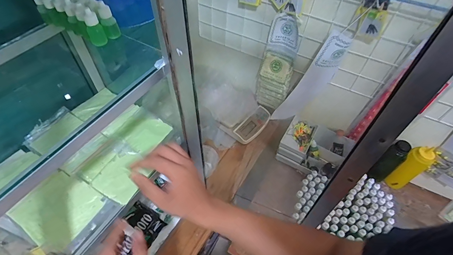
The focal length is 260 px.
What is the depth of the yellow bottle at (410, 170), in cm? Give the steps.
Endpoints: (391, 188), (433, 147)
Real span ≈ 18.6 cm
Apparent span = √((433 − 391)² + (188 − 147)²) = 59 px
Depth = focal length × real span ÷ apparent span = 260 × 18.6 ÷ 59 = 82.0 cm
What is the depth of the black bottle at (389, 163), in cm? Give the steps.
Endpoints: (372, 178), (408, 142)
Real span ≈ 15.8 cm
Apparent span = √((408 − 372)² + (178 − 142)²) = 51 px
Depth = focal length × real span ÷ apparent span = 260 × 15.8 ÷ 51 = 80.5 cm
